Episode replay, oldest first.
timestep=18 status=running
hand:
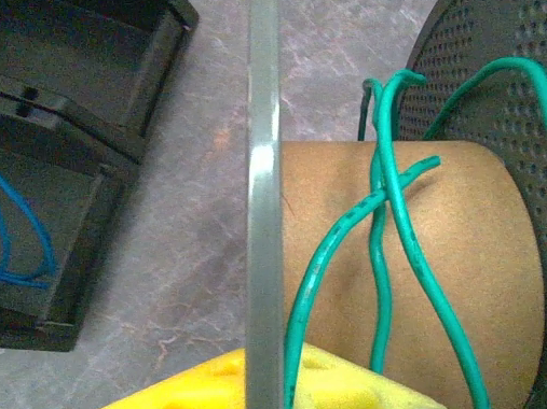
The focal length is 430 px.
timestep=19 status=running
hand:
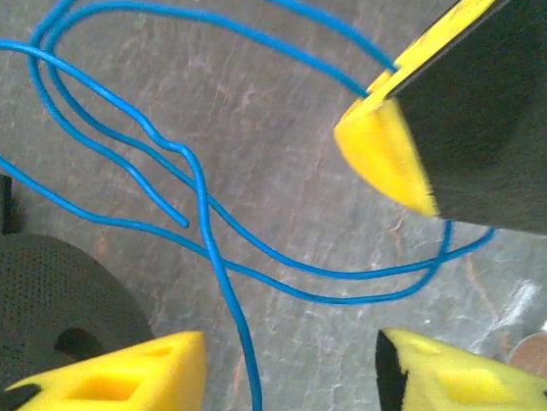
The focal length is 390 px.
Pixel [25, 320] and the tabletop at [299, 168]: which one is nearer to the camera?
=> pixel [25, 320]
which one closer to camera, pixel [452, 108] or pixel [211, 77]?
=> pixel [452, 108]
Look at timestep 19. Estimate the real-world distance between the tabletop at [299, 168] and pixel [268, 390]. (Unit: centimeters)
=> approx. 20.0 cm
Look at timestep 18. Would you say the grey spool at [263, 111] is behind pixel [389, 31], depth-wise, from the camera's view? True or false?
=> false
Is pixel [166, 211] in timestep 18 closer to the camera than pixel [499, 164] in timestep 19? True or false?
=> false
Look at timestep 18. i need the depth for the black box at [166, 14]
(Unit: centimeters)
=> approx. 28.7 cm
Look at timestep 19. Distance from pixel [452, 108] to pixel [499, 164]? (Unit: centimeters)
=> approx. 1.6 cm
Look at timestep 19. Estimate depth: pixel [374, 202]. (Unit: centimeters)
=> approx. 34.8 cm
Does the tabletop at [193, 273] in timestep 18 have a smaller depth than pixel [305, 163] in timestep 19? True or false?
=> true
